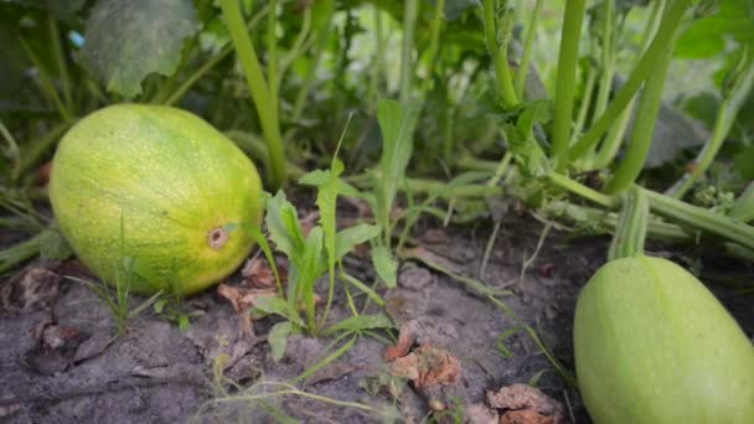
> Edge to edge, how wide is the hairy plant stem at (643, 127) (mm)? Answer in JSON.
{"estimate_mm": 21}
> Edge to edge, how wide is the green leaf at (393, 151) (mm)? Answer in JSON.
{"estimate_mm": 30}
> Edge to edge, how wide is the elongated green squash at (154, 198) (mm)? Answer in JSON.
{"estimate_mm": 167}
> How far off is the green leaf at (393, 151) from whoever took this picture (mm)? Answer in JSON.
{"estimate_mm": 936}
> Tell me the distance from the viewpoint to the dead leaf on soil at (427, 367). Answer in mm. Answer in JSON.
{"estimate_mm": 772}
